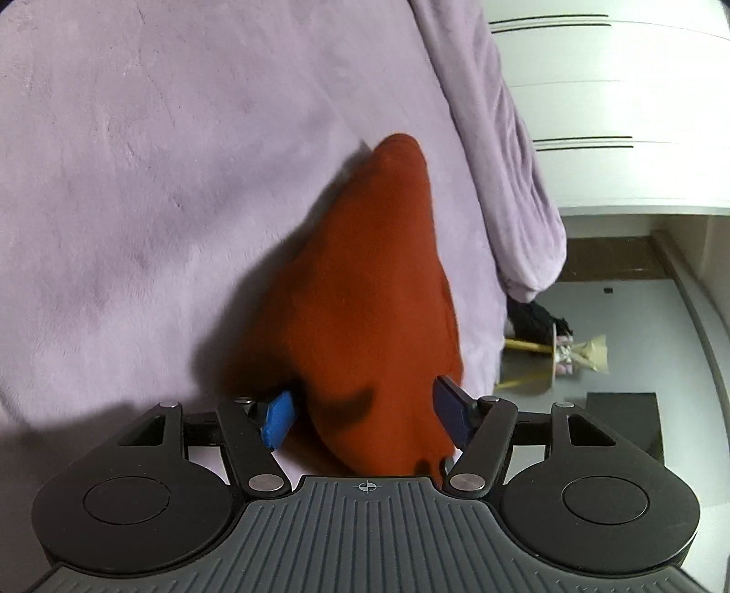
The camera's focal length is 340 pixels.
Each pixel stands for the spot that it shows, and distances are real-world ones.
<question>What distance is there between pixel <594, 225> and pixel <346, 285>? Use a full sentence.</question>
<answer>A straight line from pixel <594, 225> to pixel <346, 285> would be 4017 mm long.</answer>
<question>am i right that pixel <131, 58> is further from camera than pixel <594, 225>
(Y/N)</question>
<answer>N</answer>
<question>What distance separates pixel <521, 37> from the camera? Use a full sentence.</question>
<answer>The z-distance from the camera to pixel <521, 37> is 1348 mm.</answer>
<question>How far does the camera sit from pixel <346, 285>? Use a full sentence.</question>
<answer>The camera sees pixel <346, 285> at a depth of 157 mm.</answer>
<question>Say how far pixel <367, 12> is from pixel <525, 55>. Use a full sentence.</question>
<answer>The 3D distance between pixel <367, 12> and pixel <525, 55> comes to 1779 mm.</answer>
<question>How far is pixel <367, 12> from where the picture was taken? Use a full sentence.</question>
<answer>Along the camera's viewing axis, pixel <367, 12> is 308 mm out.</answer>
